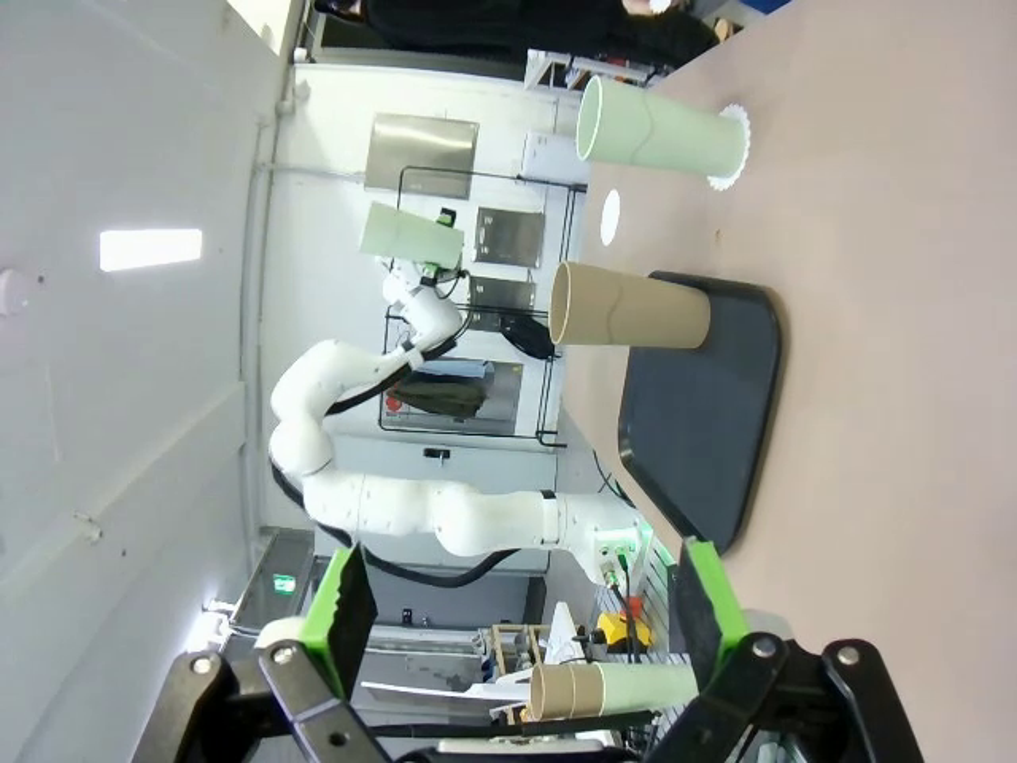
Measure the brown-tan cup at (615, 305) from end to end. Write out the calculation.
Real size ≈ 16.9 cm
Edges: (552, 303), (709, 308)
Apparent size = √((709 − 552)² + (308 − 303)²) = 157 px
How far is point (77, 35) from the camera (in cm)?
141.2
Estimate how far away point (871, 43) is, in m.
0.308
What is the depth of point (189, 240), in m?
2.889
